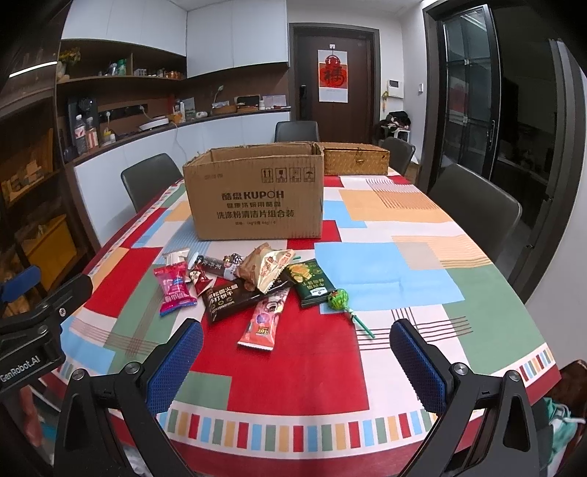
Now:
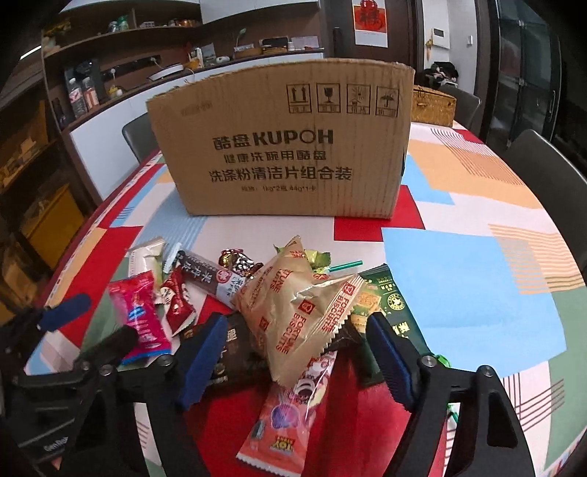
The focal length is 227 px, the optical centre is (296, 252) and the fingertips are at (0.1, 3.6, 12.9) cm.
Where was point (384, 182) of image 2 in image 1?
[312, 217]
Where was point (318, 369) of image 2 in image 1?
[278, 298]
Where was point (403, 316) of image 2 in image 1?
[321, 276]
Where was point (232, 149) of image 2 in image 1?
[232, 200]
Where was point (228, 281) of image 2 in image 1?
[231, 267]
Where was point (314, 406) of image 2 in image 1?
[278, 313]
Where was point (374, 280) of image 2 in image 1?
[306, 264]
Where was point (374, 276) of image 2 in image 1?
[307, 262]
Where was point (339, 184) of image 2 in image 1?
[288, 219]
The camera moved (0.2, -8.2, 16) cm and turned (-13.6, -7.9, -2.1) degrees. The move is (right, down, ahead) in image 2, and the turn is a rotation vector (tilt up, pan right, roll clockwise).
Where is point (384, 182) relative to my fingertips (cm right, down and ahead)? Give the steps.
Match in image 1: (312, 217)
Lens distortion: too large to triangulate
Estimated depth ≈ 18.1 cm
Right of the camera ≈ 7.7 cm
Down from the camera ≈ -6.1 cm
From the fingertips = (right, down, depth) - fingertips = (7.7, -6.1, 18.1) - (0.1, 3.6, 12.9) = (7.6, -9.7, 5.2) cm
Between the fingers? no
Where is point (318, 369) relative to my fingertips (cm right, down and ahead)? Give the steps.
Match in image 1: (278, 298)
Lens distortion: too large to triangulate
Estimated depth ≈ 12.6 cm
Right of the camera ≈ 1.3 cm
Down from the camera ≈ 7.2 cm
From the fingertips = (right, down, depth) - fingertips = (1.3, 7.2, 12.6) - (0.1, 3.6, 12.9) = (1.2, 3.6, -0.3) cm
Between the fingers? no
